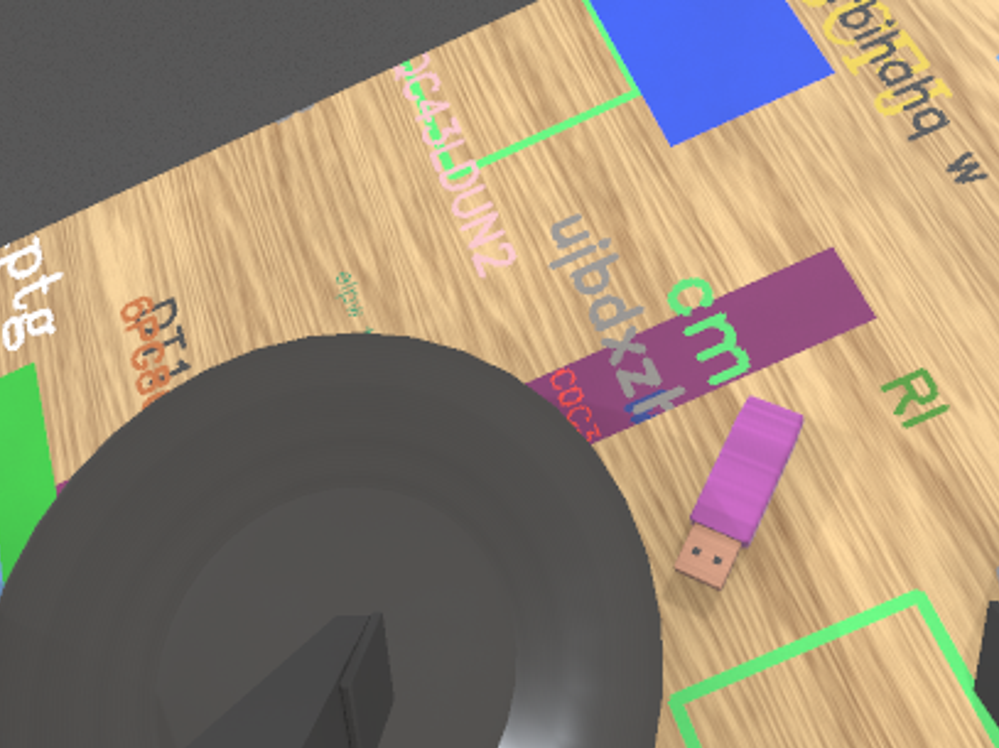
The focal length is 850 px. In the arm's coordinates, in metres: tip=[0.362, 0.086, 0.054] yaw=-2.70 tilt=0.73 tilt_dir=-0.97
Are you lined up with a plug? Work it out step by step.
Plug: at (737, 491)
Going straight down, the gripper lands at: (707, 695)
Gap right in the picture ≈ 0.010 m
Gap up in the picture ≈ 0.045 m
Picture right, in the arm's axes = (cos(yaw), sin(yaw)) = (cos(-2.70), sin(-2.70)) = (-0.904, -0.427)
Picture up, in the arm's axes = (-sin(yaw), cos(yaw)) = (0.427, -0.904)
Move = gap right × picture right + gap up × picture up = 0.010 × (-0.904, -0.427) + 0.045 × (0.427, -0.904) = (0.010, -0.045) m
New position = tip + move = (0.362, 0.086) + (0.010, -0.045) = (0.372, 0.041) m
Length of the move = √(0.010² + (-0.045)²) = 0.046 m
Lined up (within 0.02 m)? 0.046 ≥ 0.02, so no
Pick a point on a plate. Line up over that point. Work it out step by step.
Plate: at (305, 538)
Going straight down, the gripper lands at: (707, 695)
Gap right in the picture ≈ -0.100 m
Gap up in the picture ≈ 0.042 m
Picture right, in the arm's axes = (cos(yaw), sin(yaw)) = (cos(-2.70), sin(-2.70)) = (-0.904, -0.427)
Picture up, in the arm's axes = (-sin(yaw), cos(yaw)) = (0.427, -0.904)
Move = gap right × picture right + gap up × picture up = -0.100 × (-0.904, -0.427) + 0.042 × (0.427, -0.904) = (0.108, 0.005) m
New position = tip + move = (0.362, 0.086) + (0.108, 0.005) = (0.470, 0.091) m
Length of the move = √(0.108² + 0.005²) = 0.108 m
Lined up to begin with (within 0.02 m)? 0.108 ≥ 0.02, so no
